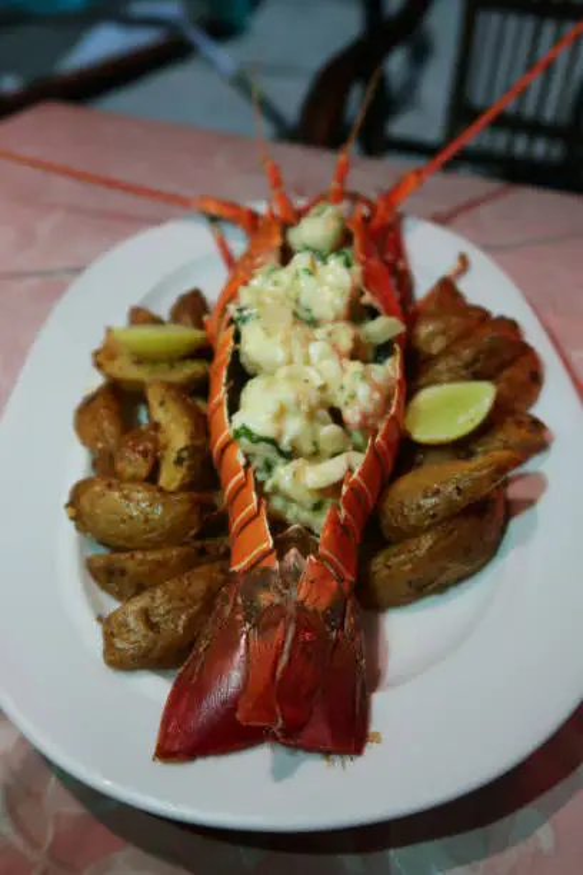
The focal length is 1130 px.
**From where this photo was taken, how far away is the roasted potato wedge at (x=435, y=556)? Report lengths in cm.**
Around 50.8 centimeters

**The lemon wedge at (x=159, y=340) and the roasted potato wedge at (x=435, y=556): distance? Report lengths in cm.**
Around 18.8 centimeters

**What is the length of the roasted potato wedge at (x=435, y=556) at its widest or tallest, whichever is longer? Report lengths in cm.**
Around 7.7 centimeters

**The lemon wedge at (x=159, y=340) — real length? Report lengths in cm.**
Around 5.0 centimeters

